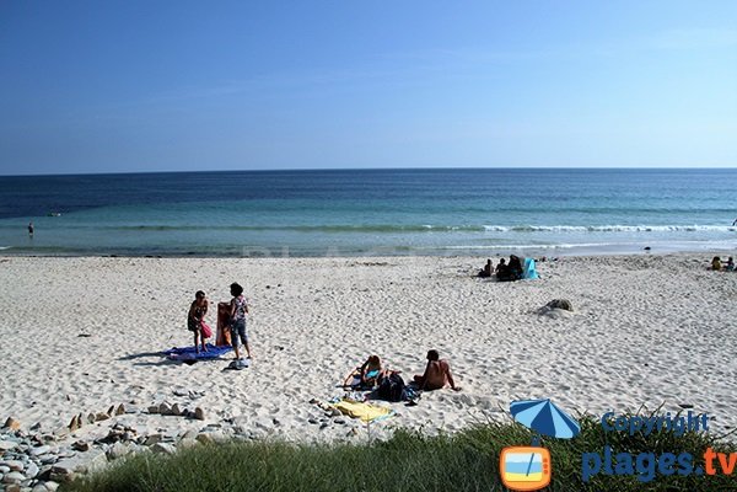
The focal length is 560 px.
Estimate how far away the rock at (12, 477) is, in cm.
508.6
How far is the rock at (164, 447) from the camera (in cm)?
554.3
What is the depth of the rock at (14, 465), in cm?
533.6
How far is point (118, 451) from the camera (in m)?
5.646
